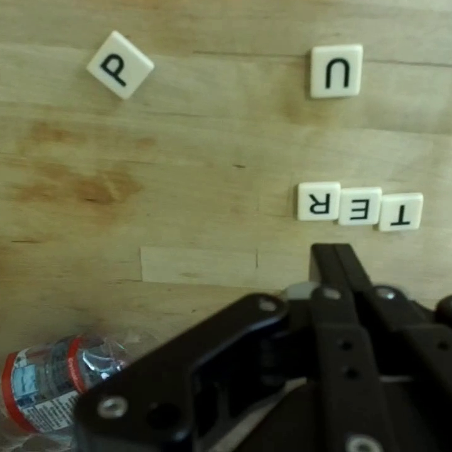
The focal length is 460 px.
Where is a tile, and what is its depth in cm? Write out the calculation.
Pixel: (120, 66)
Edge pixels: (104, 85), (135, 47)
Size in pixels = √((135 - 104)² + (85 - 47)²) = 49 px
True size ≈ 1.9 cm
Depth = focal length · true size / size in pixels = 460 · 1.9 / 49 = 17.8 cm
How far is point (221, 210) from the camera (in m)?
0.216
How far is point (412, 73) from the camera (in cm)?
17.8
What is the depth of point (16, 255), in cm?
23.3
